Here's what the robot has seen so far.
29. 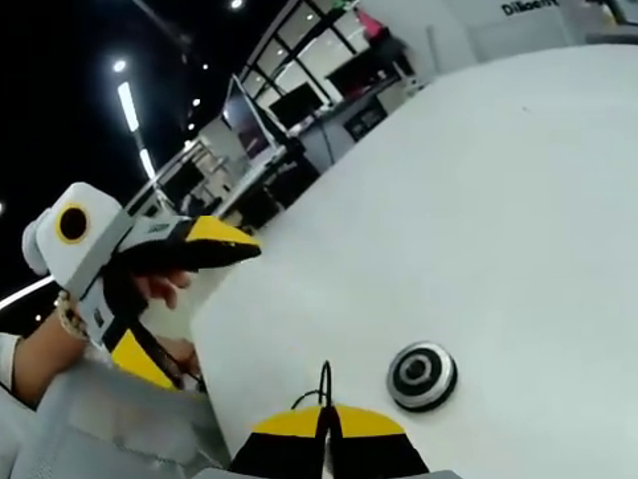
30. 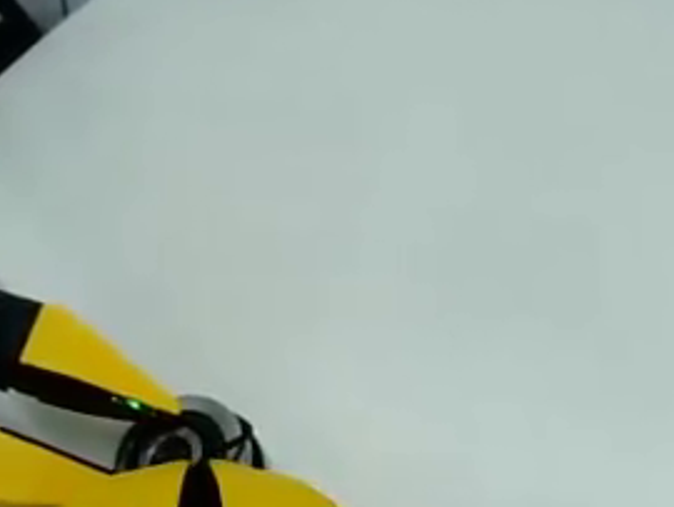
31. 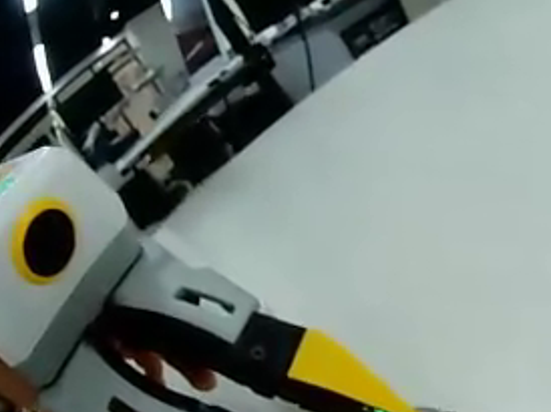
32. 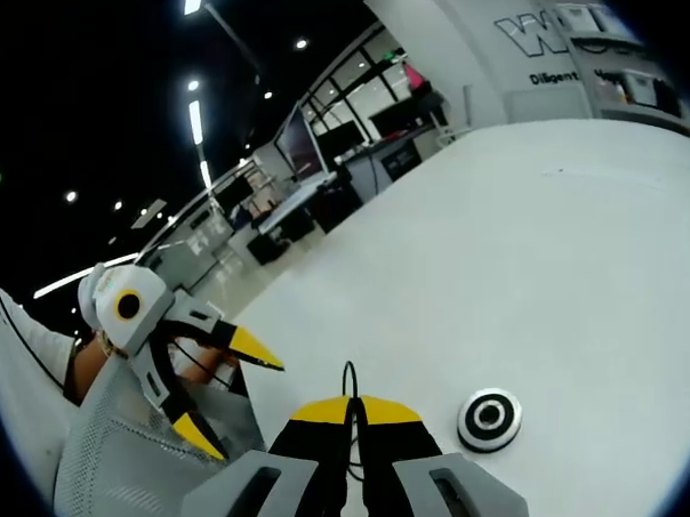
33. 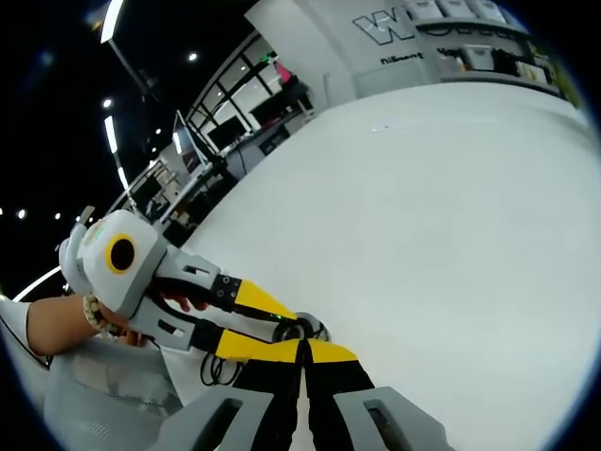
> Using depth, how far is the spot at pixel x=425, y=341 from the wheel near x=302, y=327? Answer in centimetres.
I get 8.4 cm.
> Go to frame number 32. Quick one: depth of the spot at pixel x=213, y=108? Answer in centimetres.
Approximately 257.1 cm.
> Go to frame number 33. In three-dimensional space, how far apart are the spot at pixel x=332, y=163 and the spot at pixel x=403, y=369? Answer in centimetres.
Looks like 34.0 cm.
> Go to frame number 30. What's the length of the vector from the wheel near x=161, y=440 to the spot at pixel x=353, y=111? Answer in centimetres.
It's about 17.0 cm.
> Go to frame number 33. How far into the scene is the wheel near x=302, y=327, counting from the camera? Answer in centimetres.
Somewhere near 12.4 cm.
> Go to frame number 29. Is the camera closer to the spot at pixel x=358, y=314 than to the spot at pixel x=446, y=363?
No.
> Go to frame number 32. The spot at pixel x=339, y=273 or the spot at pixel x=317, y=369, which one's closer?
Should be the spot at pixel x=317, y=369.
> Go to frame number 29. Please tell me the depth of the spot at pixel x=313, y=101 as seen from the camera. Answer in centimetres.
The camera is 262.8 cm from the spot at pixel x=313, y=101.
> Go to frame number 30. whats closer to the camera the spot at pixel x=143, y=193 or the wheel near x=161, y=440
Going with the wheel near x=161, y=440.
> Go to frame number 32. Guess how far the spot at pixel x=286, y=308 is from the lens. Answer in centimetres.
40.4 cm from the camera.
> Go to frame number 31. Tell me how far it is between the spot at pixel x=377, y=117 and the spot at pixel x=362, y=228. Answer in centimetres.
roughly 19.1 cm
